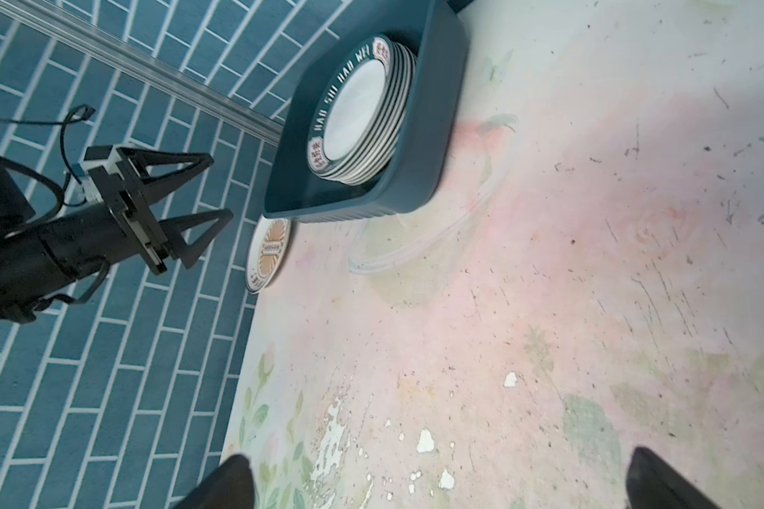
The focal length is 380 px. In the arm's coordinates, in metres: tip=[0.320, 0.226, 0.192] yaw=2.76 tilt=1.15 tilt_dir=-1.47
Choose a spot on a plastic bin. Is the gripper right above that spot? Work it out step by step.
Plastic bin: at (429, 111)
Spot straight below the gripper: (668, 465)
Offset right in the image ≈ -0.123 m
Offset up in the image ≈ 0.295 m
Image right, in the arm's axes = (cos(yaw), sin(yaw)) = (cos(2.76), sin(2.76)) = (-0.928, 0.372)
Image up, in the arm's axes = (-sin(yaw), cos(yaw)) = (-0.372, -0.928)
Move = offset right × image right + offset up × image up = -0.123 × (-0.928, 0.372) + 0.295 × (-0.372, -0.928) = (0.004, -0.320) m
New position = tip + move = (0.320, 0.226) + (0.004, -0.320) = (0.324, -0.094) m
Length of the move = √(0.004² + (-0.320)²) = 0.320 m
Lined up (within 0.02 m)? 0.320 ≥ 0.02, so no
